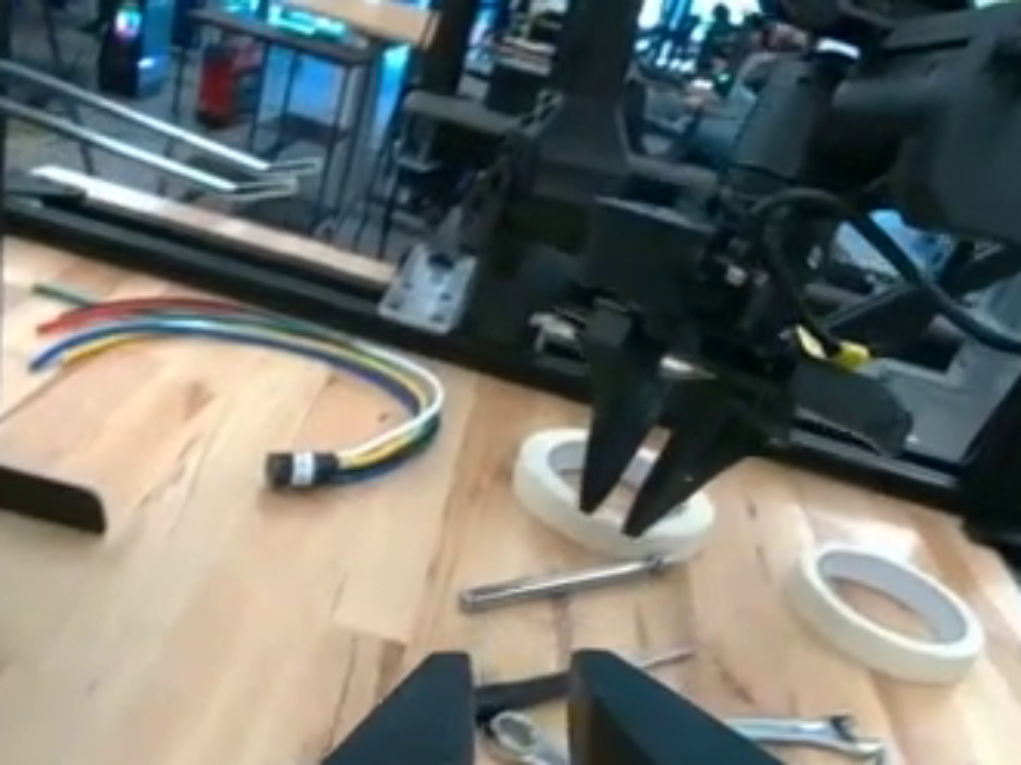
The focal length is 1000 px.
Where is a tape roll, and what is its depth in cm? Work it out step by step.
Pixel: (930, 658)
Endpoints: (798, 571), (974, 659)
Size in the image = sqrt((974 - 798)**2 + (659 - 571)**2) = 197 px
Actual size ~ 9.3 cm
Depth = focal length * actual size / size in the image = 1000 * 9.3 / 197 = 47.2 cm
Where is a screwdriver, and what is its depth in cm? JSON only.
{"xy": [504, 698], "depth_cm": 38.6}
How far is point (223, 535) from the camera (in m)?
0.446
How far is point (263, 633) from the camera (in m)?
0.394
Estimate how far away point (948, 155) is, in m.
0.336
